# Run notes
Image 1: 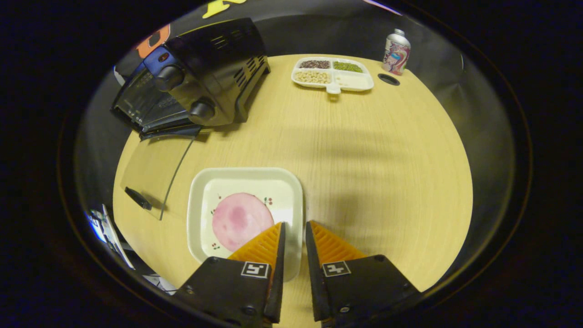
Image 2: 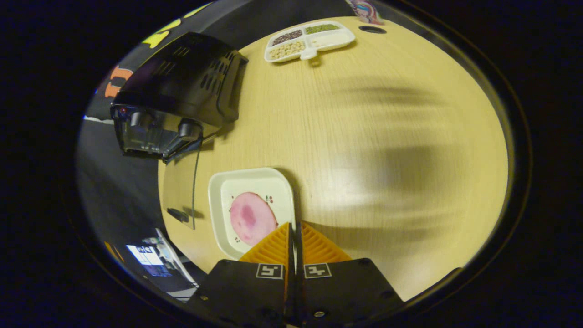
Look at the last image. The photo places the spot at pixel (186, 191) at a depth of 27.7 centimetres.
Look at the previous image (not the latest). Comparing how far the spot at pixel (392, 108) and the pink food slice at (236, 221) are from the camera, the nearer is the pink food slice at (236, 221).
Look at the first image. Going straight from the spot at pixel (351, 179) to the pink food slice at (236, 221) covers 13.9 centimetres.
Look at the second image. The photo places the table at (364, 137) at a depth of 12.3 centimetres.
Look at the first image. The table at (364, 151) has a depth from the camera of 16.4 centimetres.
